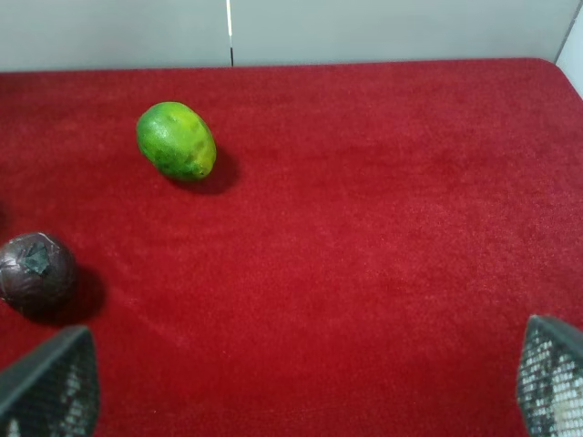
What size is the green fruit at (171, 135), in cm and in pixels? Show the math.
True size ≈ 8.0 cm
Edge pixels: (146, 111), (209, 173)
Size in the image = sqrt((209 - 146)^2 + (173 - 111)^2) = 88 px
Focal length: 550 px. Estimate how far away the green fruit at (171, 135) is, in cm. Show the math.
Distance = focal length * true size / size in the image = 550 * 8.0 / 88 = 50.0 cm
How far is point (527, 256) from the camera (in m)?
0.486
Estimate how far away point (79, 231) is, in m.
0.484
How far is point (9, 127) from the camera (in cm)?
56.9
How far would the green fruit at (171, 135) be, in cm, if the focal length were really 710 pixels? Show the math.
Distance = focal length * true size / size in the image = 710 * 8.0 / 88 = 64.5 cm
